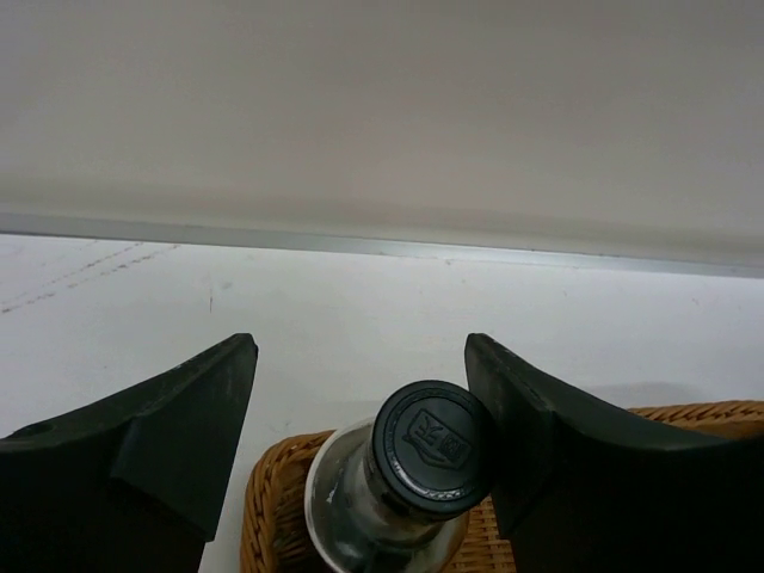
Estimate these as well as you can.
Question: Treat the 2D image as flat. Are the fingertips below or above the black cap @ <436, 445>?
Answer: Above.

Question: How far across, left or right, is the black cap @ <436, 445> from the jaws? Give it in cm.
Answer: Right by 2.0 centimetres.

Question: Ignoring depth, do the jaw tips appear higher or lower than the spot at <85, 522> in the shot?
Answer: Higher.

